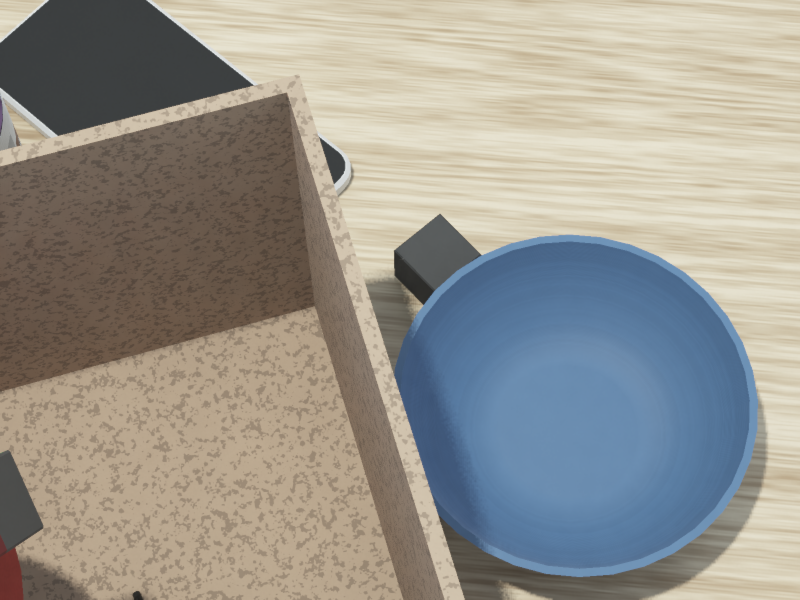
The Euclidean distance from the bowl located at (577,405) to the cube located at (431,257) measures 0.08 metres.
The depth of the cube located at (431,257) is 0.71 metres.
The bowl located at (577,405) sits 0.71 metres from the camera.
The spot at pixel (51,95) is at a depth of 0.76 metres.
